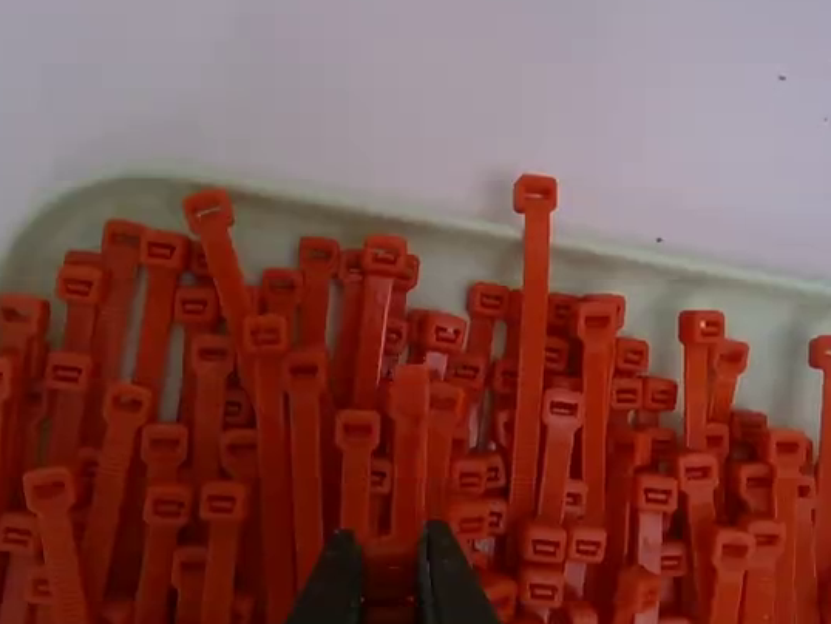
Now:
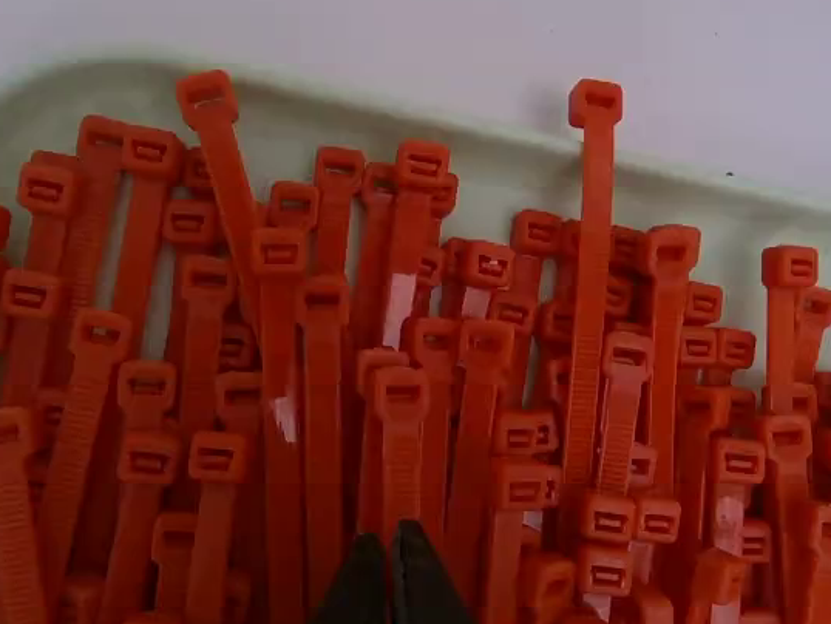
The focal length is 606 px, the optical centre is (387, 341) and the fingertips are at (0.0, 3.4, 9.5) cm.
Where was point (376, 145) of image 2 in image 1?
[348, 234]
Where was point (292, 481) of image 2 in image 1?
[284, 520]
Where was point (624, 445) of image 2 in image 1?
[559, 482]
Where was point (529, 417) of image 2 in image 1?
[479, 461]
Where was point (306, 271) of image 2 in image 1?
[291, 345]
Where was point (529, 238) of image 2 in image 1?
[480, 306]
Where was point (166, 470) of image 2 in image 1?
[181, 513]
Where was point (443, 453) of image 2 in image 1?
[406, 493]
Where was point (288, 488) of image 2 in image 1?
[280, 526]
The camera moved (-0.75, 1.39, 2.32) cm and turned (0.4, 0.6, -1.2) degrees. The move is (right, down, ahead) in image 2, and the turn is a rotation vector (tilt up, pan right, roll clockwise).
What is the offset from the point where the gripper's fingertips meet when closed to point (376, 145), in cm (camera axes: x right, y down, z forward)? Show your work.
In image 1: (348, 234)
Lens distortion: small
Corrected for the turn = (348, 234) rotated by (-0.4, -0.6, 1.2) degrees = (344, 237)
Parallax in y = 237 - 145 = 92 px
Pixels from centre = 237 - 341 = -104 px
Depth = (focal length * move down - pixels from centre * move ahead) / parallax = (606 * 1.39 - (-104) * 2.32) / 92 = (842.34 - (-241.28)) / 92 = 1083.62 / 92 = 11.8 cm
Right of the camera = (x - centre x) * depth / focal length = (376 - 387) * 11.8 / 606 = -0.2 cm
Down from the camera = (y - centre y) * depth / focal length = (145 - 341) * 11.8 / 606 = -3.8 cm
Offset = (right, down, depth) - fingertips = (-0.2, -3.8, 11.8) - (0.0, 3.4, 9.5) = (-0.2, -7.2, 2.3) cm
If I closed now, would that point be between the fingertips? no
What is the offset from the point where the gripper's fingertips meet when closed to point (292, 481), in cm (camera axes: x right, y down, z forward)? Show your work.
In image 1: (284, 520)
Lens distortion: small
Corrected for the turn = (284, 520) rotated by (-0.4, -0.6, 1.2) degrees = (273, 523)
Parallax in y = 523 - 481 = 42 px
Pixels from centre = 523 - 341 = 182 px
Depth = (focal length * move down - pixels from centre * move ahead) / parallax = (606 * 1.39 - 182 * 2.32) / 42 = (842.34 - 422.24) / 42 = 420.1 / 42 = 10.0 cm
Right of the camera = (x - centre x) * depth / focal length = (292 - 387) * 10.0 / 606 = -1.6 cm
Down from the camera = (y - centre y) * depth / focal length = (481 - 341) * 10.0 / 606 = 2.3 cm
Offset = (right, down, depth) - fingertips = (-1.6, 2.3, 10.0) - (0.0, 3.4, 9.5) = (-1.6, -1.1, 0.5) cm
If I closed now, would that point be between the fingertips? maybe
